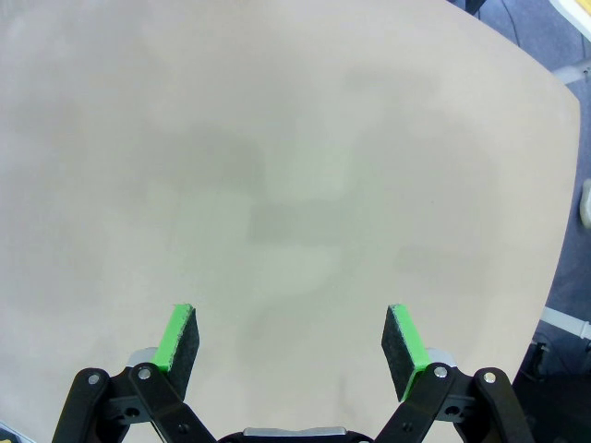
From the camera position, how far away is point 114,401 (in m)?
0.08

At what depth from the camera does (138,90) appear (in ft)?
0.77

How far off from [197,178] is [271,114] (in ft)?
0.25

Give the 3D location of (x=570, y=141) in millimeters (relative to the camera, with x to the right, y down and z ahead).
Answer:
(319, -101, 285)

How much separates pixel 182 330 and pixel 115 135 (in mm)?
198

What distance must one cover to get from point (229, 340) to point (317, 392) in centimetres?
9.1

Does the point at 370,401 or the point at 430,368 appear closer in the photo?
the point at 430,368

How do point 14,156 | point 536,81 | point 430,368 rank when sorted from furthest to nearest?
point 536,81
point 14,156
point 430,368

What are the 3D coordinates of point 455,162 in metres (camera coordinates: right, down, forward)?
(0.140, -0.058, 0.268)

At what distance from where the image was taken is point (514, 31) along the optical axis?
1.19 m

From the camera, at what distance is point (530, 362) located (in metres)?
1.33

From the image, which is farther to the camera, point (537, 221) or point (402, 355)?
point (537, 221)

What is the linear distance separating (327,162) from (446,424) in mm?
296

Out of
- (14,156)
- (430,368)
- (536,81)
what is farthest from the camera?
(536,81)

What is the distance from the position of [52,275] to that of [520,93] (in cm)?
48.6

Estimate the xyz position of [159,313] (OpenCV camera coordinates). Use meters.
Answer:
(-0.111, 0.069, 0.247)

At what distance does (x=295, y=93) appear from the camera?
0.25 m

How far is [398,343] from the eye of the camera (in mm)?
110

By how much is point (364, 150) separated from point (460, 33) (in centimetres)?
16.9

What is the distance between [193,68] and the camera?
238 mm

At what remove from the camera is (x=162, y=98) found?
23.7 cm

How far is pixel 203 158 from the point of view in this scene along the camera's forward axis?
24.4cm
